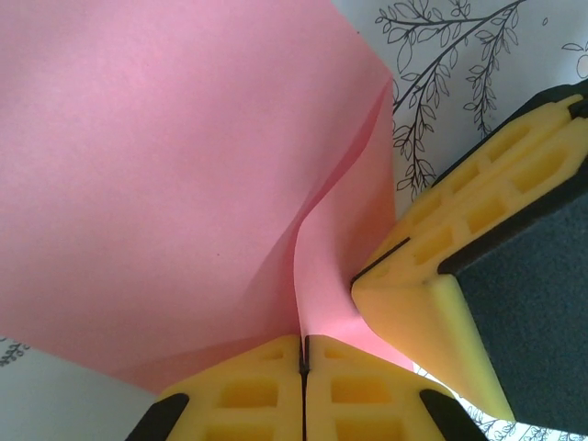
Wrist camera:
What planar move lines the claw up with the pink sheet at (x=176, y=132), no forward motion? 2.8 cm left; 5.5 cm up
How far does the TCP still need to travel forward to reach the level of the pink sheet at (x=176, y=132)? around 0.9 cm
